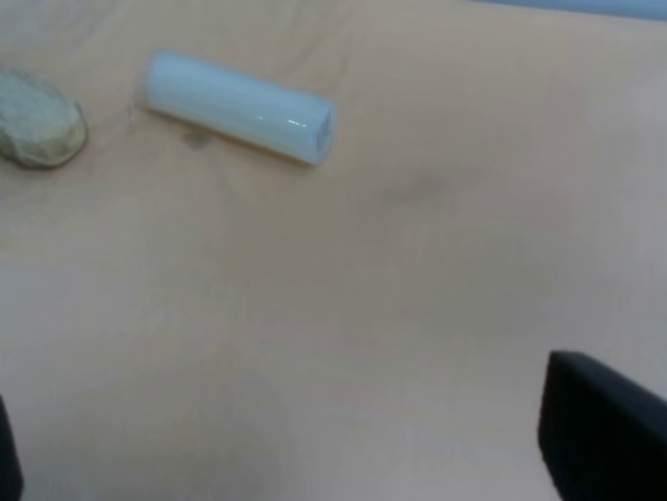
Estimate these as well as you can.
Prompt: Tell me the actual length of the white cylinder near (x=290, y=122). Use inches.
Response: I make the white cylinder near (x=290, y=122) about 5.6 inches.

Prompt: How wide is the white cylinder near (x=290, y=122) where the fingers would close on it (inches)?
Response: I'd estimate 1.7 inches.

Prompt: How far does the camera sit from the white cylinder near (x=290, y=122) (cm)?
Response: Maybe 45.3 centimetres.

